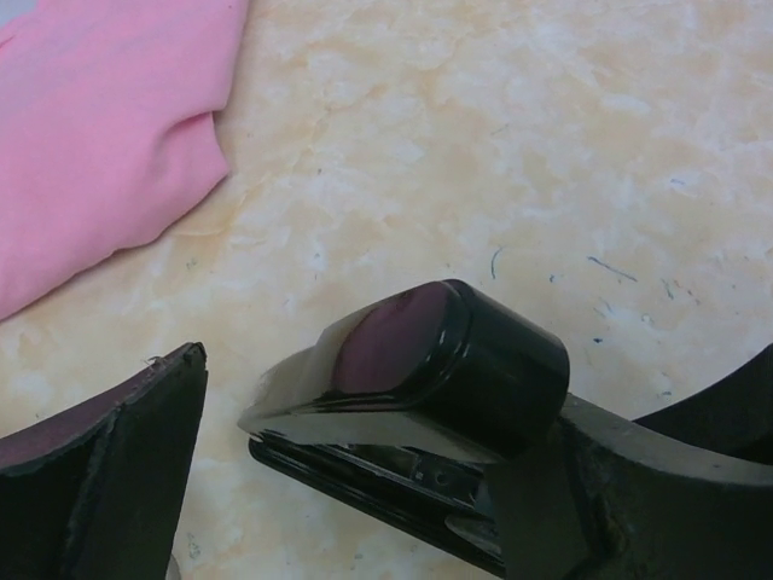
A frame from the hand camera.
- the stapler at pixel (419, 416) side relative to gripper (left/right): right
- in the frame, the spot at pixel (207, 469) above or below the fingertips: below
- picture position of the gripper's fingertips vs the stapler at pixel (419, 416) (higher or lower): higher
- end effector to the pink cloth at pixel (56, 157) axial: 13.2 centimeters
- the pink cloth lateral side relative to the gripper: left
